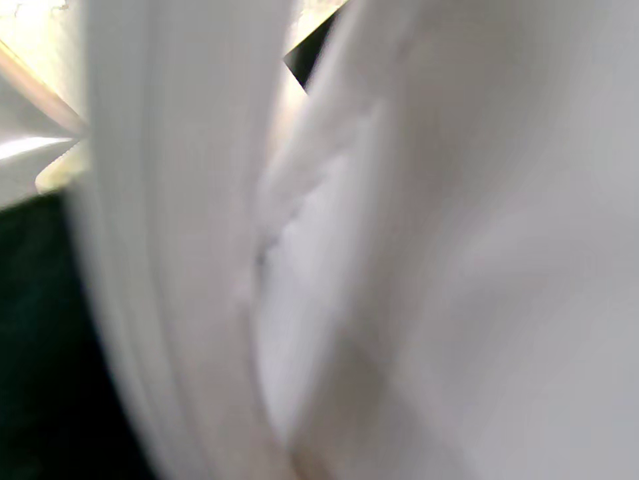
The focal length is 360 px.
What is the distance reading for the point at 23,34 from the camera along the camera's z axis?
484mm

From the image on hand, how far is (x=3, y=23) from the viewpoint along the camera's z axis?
511 mm

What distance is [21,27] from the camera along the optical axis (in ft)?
1.542

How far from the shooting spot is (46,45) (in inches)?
17.82

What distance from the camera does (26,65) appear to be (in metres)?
0.552

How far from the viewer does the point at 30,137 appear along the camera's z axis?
1.655 ft
